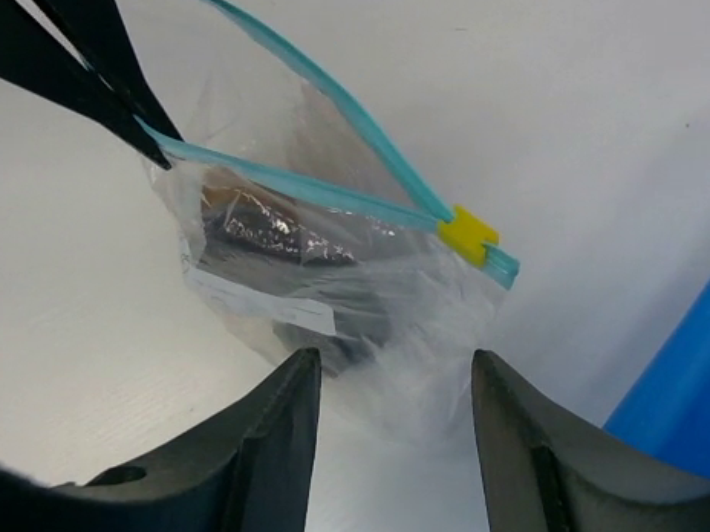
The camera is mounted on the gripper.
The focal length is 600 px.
1. Is the camera closer to pixel x=13, y=77 than to pixel x=468, y=129?
A: No
B: Yes
B
2. Do you think pixel x=585, y=448 or pixel x=357, y=442 is closer to the camera?
A: pixel x=585, y=448
B: pixel x=357, y=442
A
3. what depth is pixel x=185, y=321 at
A: 45 millimetres
B: 89 millimetres
C: 346 millimetres
D: 175 millimetres
C
4. What distance separates pixel x=185, y=321 from pixel x=357, y=442?
A: 119 millimetres
B: 26 millimetres
C: 56 millimetres
D: 255 millimetres
A
5. i need the depth for pixel x=429, y=398
A: 203 millimetres
B: 316 millimetres
C: 492 millimetres
B
6. Kindly provide the distance between pixel x=468, y=129 and pixel x=429, y=398.
A: 170 millimetres
B: 360 millimetres
A
7. Estimate the camera's range to pixel x=334, y=31.
A: 287 millimetres
B: 411 millimetres
C: 589 millimetres
B
